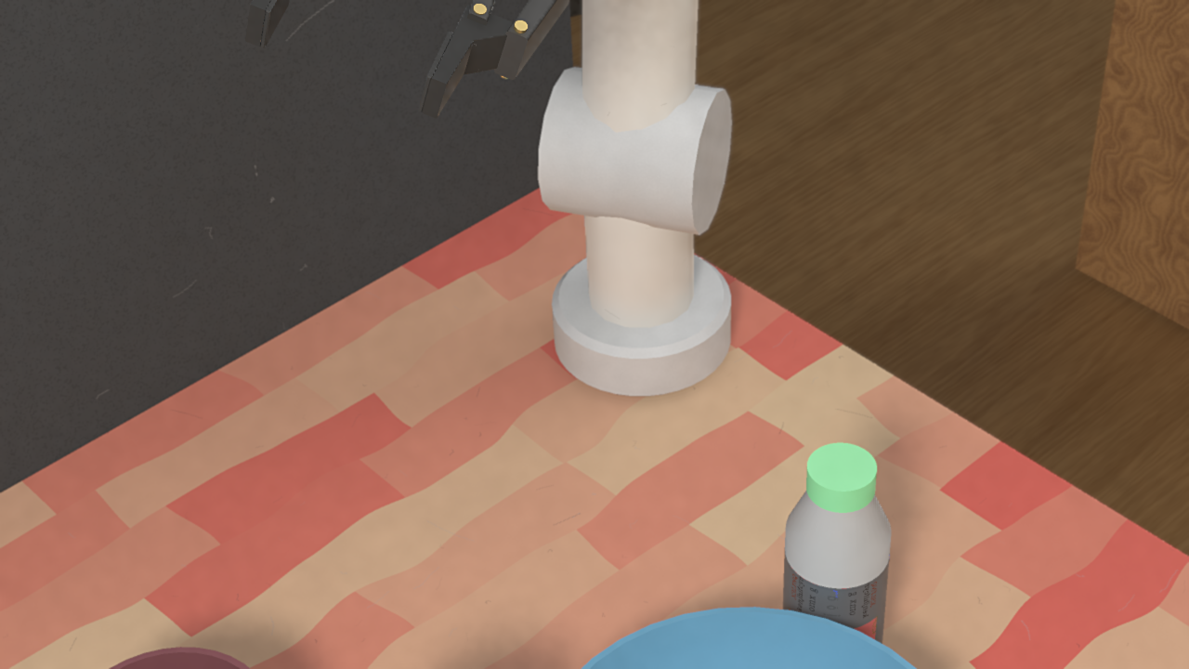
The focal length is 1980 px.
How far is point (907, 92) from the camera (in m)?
2.992
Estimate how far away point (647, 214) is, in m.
1.011
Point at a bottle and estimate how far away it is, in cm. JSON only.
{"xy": [839, 543], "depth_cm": 85.7}
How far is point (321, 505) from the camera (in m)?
1.028
